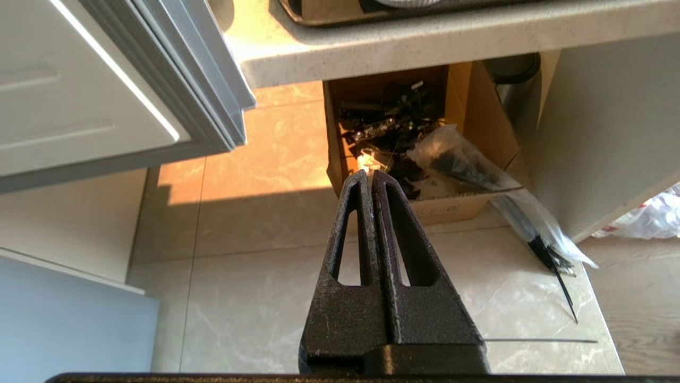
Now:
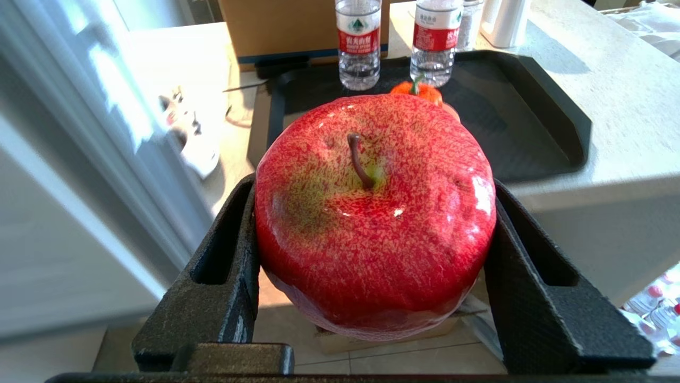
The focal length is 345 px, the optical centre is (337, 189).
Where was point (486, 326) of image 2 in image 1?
[516, 208]
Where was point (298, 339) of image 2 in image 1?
[323, 221]
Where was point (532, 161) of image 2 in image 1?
out of view
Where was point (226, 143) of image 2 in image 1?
out of view
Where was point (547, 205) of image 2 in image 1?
[649, 28]
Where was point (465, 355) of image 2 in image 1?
[489, 238]
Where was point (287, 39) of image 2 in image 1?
out of view
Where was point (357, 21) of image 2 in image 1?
out of view
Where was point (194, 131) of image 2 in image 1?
out of view
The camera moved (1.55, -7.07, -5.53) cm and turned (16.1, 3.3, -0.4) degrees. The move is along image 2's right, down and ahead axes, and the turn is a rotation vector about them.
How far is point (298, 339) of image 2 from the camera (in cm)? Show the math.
In image 1: (323, 221)
Lens distortion: small
With the camera's turn undone = (323, 221) rotated by (-16.1, -3.3, 0.4) degrees = (301, 324)
Parallax in y = 324 - 339 = -15 px
Pixels from centre = 324 - 189 = 135 px
Depth = (focal length · move down - pixels from centre · move ahead) / parallax = (345 · (-7.07) - 135 · (-5.53)) / (-15) = (-2439.15 - (-746.55)) / (-15) = -1692.6 / (-15) = 112.8 cm
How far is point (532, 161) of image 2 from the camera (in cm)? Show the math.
In image 1: out of view, so can't triangulate
Estimated depth ≈ 44.5 cm
